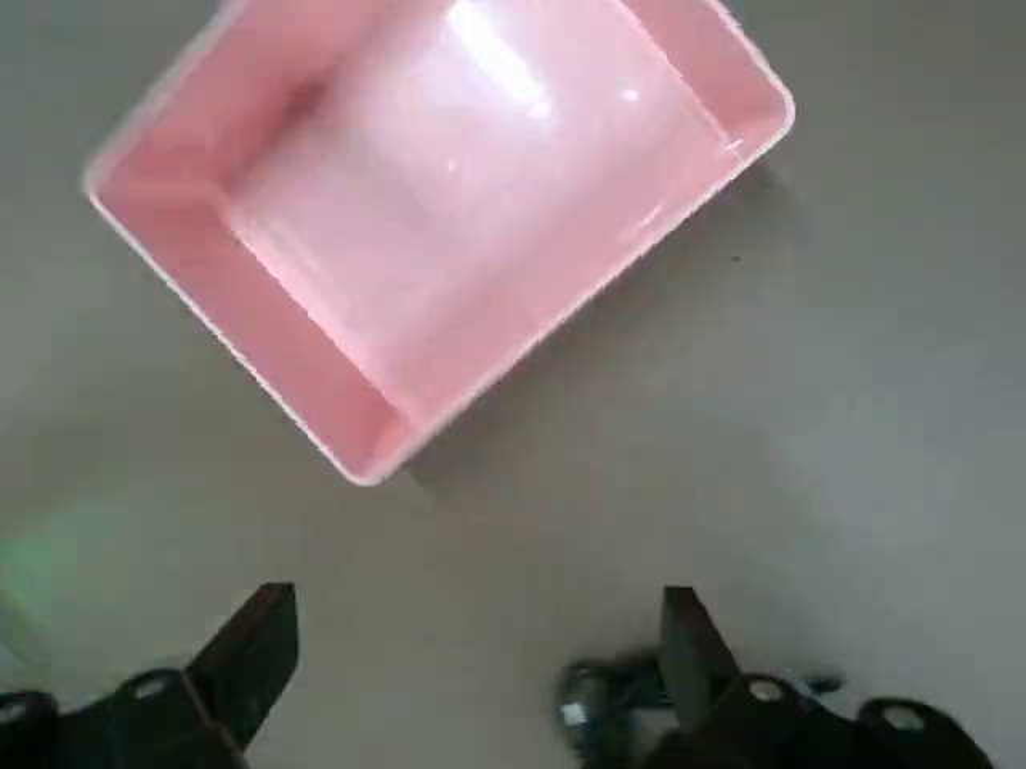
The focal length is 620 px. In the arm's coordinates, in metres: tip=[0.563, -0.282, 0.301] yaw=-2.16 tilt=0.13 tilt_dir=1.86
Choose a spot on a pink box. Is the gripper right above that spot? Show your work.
Pink box: at (382, 191)
Where the gripper would land: (546, 370)
Gap right in the picture: about -0.115 m
Gap up in the picture: about 0.123 m
Picture right, in the arm's axes = (cos(yaw), sin(yaw)) = (cos(-2.16), sin(-2.16)) = (-0.556, -0.831)
Picture up, in the arm's axes = (-sin(yaw), cos(yaw)) = (0.831, -0.556)
Move = gap right * picture right + gap up * picture up = -0.115 * (-0.556, -0.831) + 0.123 * (0.831, -0.556) = (0.166, 0.027) m
Target = tip + move = (0.563, -0.282) + (0.166, 0.027) = (0.729, -0.255) m
Length of the move = sqrt(0.166^2 + 0.027^2) = 0.168 m
Lined up (within 0.02 m)? 0.168 >= 0.02, so no
